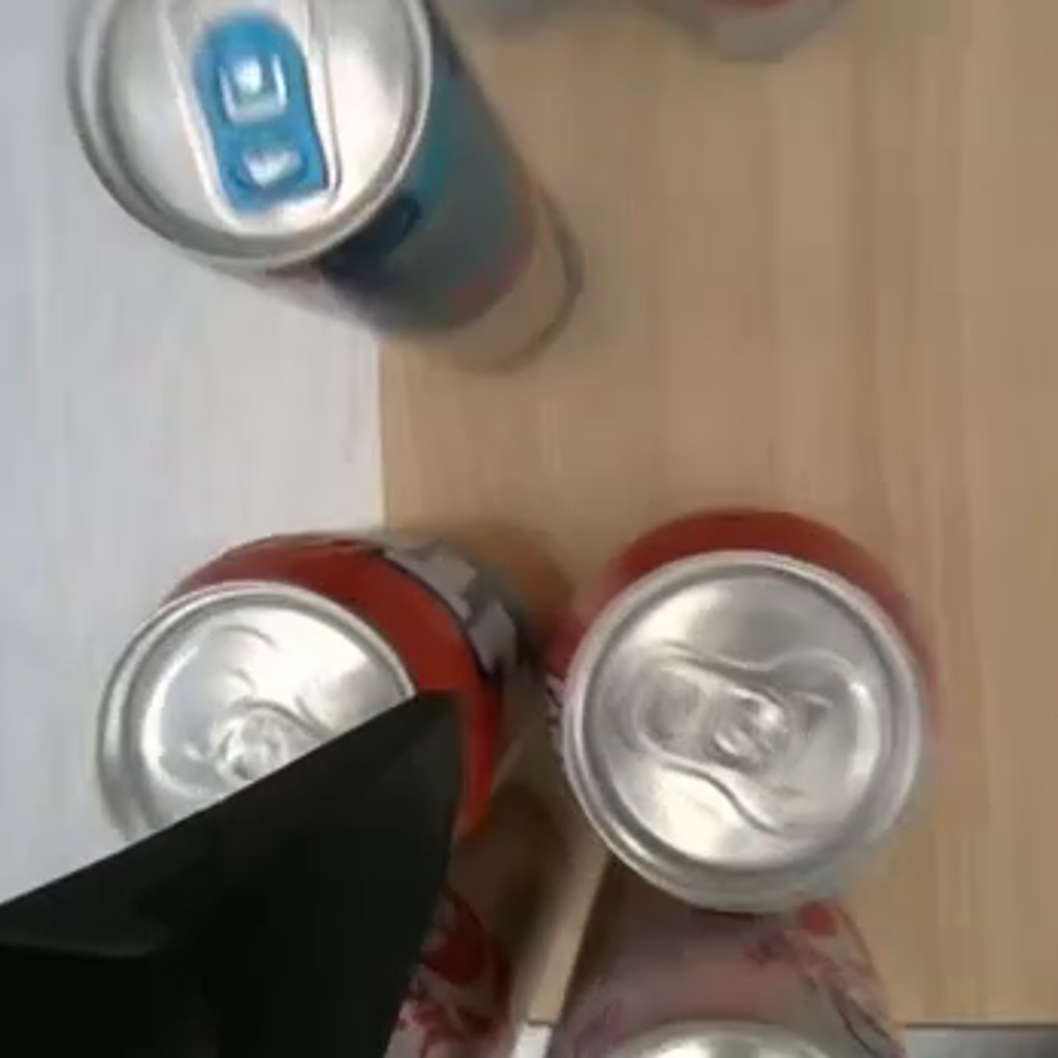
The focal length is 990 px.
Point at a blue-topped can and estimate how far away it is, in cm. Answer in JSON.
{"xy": [291, 135], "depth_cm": 13.2}
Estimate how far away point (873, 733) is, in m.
0.146
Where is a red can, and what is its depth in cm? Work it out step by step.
Position in the image: (739, 669)
Endpoints: (556, 710), (931, 710)
Size in the image = 931 − 556 = 375 px
True size ≈ 5.6 cm
Depth = focal length × true size ÷ size in the image = 990 × 5.6 ÷ 375 = 14.8 cm
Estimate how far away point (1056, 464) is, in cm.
25.8
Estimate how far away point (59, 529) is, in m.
0.317
